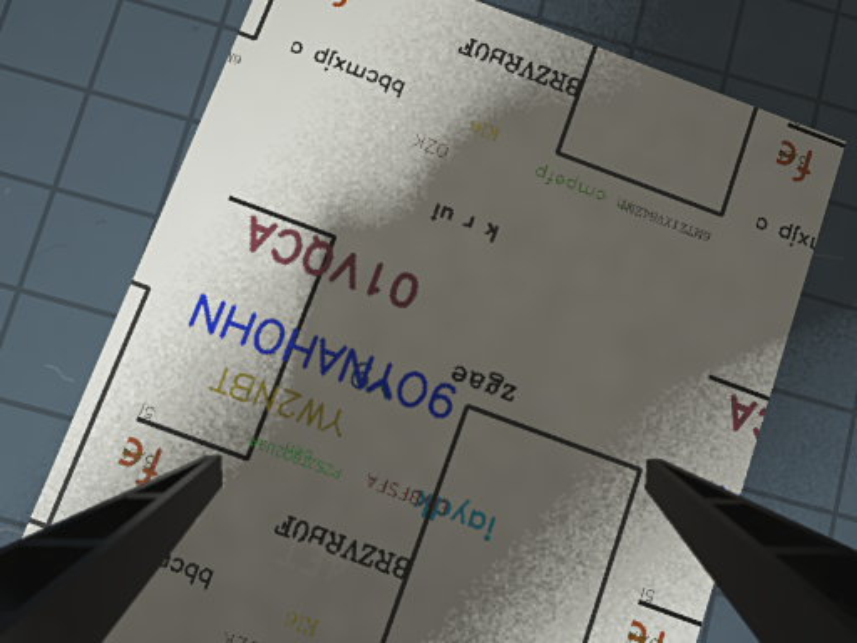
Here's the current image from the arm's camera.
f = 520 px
* **the sheet of paper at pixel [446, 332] in-plane gripper correction:** Right by 0.4 cm, up by 3.0 cm
* **the spot at pixel [630, 406] left/right from fingers:** Right by 6.5 cm
* **gripper translation to the spot at pixel [275, 138]:** Left by 5.3 cm, up by 9.3 cm, forward by 5.2 cm
* **shift to point the fingers at the spot at pixel [663, 352]:** Right by 7.7 cm, up by 2.3 cm
* **forward reach from fingertips to the sheet of paper:** 4.1 cm
